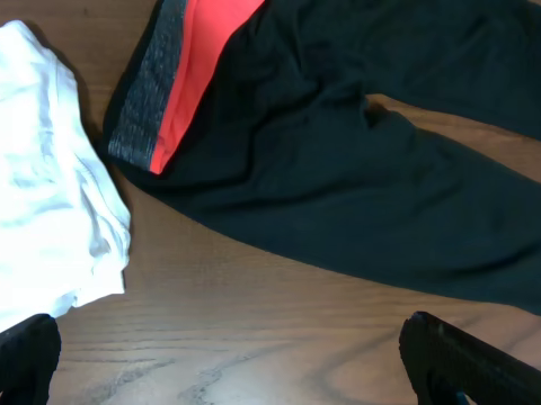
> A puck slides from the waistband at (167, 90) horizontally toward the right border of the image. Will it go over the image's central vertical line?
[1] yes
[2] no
1
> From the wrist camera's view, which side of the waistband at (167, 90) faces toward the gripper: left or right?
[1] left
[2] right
2
